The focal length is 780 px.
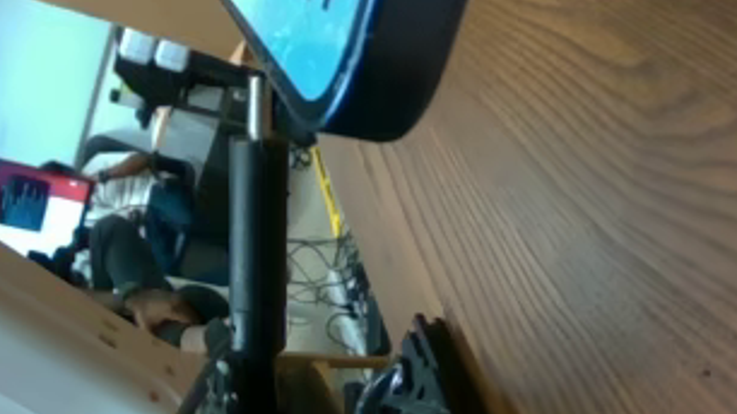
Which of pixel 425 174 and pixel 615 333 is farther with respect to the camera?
pixel 425 174

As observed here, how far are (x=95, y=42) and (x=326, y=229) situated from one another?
1546 millimetres

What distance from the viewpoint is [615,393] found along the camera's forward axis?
367 millimetres

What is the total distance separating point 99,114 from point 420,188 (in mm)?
3586

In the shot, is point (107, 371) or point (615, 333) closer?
point (107, 371)

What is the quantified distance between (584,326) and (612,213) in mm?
56

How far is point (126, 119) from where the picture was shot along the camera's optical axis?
391.4 centimetres

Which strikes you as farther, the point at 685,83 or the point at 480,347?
the point at 480,347

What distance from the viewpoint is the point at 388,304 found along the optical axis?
23.74 inches

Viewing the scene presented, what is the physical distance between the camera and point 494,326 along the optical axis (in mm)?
466

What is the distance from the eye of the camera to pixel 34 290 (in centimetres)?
28.1

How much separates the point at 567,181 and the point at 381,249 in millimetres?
236

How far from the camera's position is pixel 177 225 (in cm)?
365.5

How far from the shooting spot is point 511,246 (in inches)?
18.37

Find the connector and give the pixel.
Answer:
(249, 205)

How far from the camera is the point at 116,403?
290 millimetres

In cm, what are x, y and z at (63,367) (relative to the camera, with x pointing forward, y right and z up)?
(27.9, -11.0, -5.8)

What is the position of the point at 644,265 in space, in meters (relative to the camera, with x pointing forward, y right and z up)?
(0.366, 0.120, -0.025)
